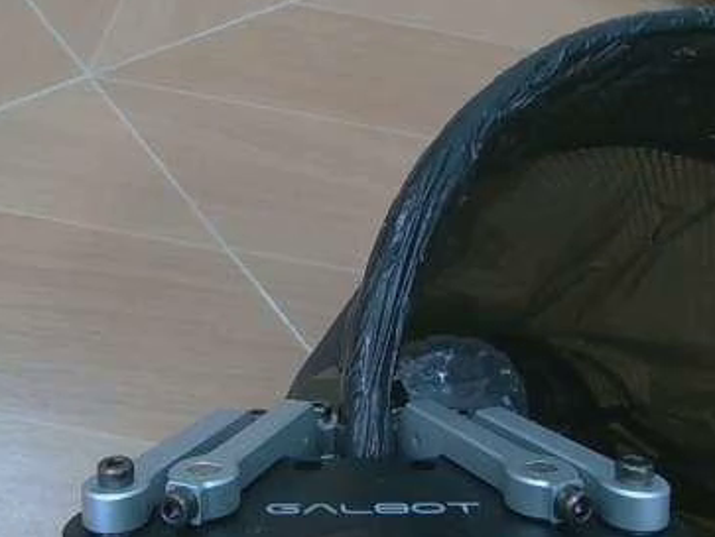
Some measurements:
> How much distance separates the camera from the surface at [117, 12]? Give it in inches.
Close to 24.7 inches.
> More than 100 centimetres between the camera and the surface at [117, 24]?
nope
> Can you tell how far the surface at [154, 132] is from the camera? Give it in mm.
Looks like 558 millimetres.
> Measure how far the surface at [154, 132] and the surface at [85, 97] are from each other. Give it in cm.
Just about 6.4 centimetres.
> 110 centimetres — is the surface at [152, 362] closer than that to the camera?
yep
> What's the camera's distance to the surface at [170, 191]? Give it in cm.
Estimated at 53.0 centimetres.
